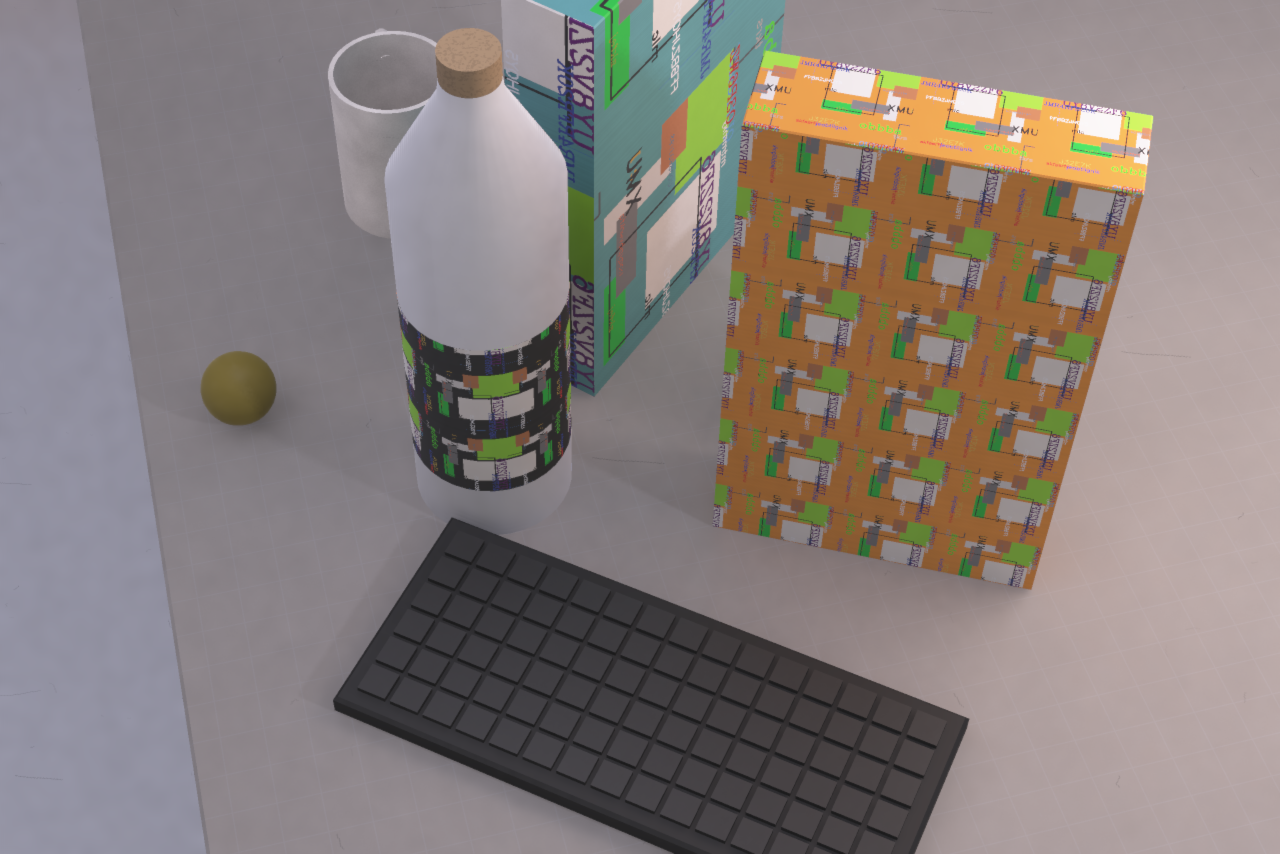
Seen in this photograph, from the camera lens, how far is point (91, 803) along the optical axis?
6.611ft

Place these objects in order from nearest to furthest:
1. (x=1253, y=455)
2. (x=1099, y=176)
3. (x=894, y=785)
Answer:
(x=1099, y=176) < (x=894, y=785) < (x=1253, y=455)

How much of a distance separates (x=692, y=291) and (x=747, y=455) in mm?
197

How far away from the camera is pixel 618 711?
1061mm

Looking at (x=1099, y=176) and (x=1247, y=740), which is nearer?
(x=1099, y=176)

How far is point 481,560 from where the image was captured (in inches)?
44.07

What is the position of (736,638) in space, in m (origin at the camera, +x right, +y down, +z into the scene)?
(0.051, 0.112, 1.094)

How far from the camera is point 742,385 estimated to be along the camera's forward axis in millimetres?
1059

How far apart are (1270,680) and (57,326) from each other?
1669 mm

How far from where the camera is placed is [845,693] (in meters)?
1.070

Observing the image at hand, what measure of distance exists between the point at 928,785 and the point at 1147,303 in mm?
382

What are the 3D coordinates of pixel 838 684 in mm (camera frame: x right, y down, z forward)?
(103, 133, 1074)

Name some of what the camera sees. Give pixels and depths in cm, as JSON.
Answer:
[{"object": "ball", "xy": [238, 388], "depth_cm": 116.6}, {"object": "box", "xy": [916, 311], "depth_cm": 98.8}]

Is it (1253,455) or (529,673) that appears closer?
(529,673)

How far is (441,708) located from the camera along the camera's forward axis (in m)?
1.061

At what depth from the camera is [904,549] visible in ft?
3.713

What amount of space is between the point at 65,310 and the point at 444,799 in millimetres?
1524

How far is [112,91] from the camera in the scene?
4.514ft
